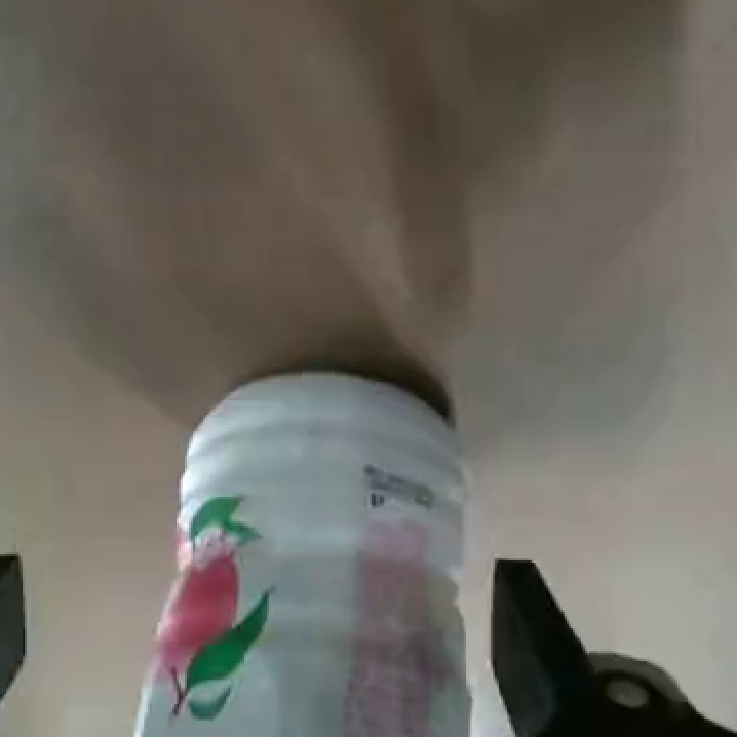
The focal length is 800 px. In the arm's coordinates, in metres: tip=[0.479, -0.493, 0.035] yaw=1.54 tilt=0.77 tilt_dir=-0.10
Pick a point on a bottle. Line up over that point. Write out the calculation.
Bottle: pixel (308, 670)
Going straight down, the gripper lands at: (283, 391)
Error right in the picture: about 0.011 m
Error up in the picture: about 0.012 m (measured parallel to the ground, though from here the point appears below the landing spot)
Picture right, in the arm's axes = (cos(yaw), sin(yaw)) = (cos(1.54), sin(1.54)) = (0.031, 1.000)
Picture up, in the arm's axes = (-sin(yaw), cos(yaw)) = (-1.000, 0.031)
Move = error right * picture right + error up * picture up = 0.011 * (0.031, 1.000) + 0.012 * (-1.000, 0.031) = (-0.012, 0.011) m
Target = tip + move = (0.479, -0.493) + (-0.012, 0.011) = (0.467, -0.482) m
Distance to move = sqrt((-0.012)^2 + 0.011^2) = 0.016 m
Lined up before the move (within 0.02 m)? 0.016 < 0.02, so yes
